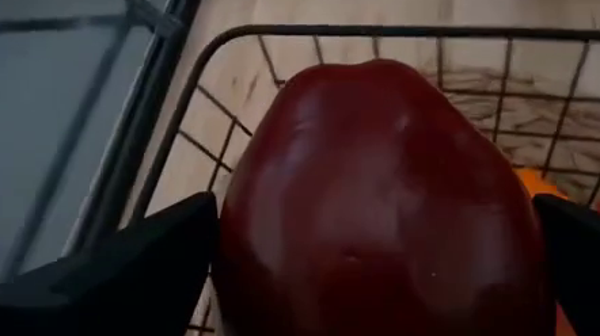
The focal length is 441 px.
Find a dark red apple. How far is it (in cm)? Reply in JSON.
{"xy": [381, 225], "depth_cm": 7.9}
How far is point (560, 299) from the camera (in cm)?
9.6
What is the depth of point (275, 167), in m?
0.088
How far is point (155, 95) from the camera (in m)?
0.377
